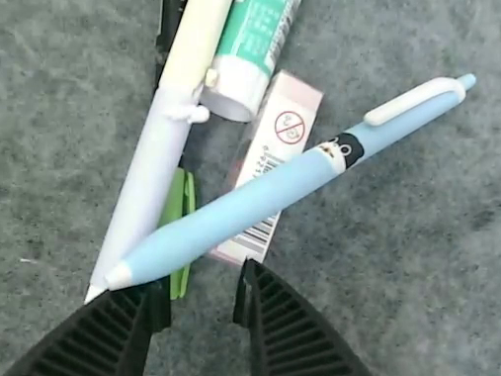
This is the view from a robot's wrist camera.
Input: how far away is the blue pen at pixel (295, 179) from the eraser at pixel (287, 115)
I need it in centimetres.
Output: 2.1 cm
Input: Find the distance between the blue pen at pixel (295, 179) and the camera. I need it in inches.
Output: 4.8 in
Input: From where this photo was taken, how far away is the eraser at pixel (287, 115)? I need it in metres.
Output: 0.129 m
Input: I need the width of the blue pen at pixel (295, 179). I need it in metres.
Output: 0.011 m
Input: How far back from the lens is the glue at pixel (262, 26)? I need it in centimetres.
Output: 12.7 cm
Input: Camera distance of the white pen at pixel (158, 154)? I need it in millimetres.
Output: 117 mm
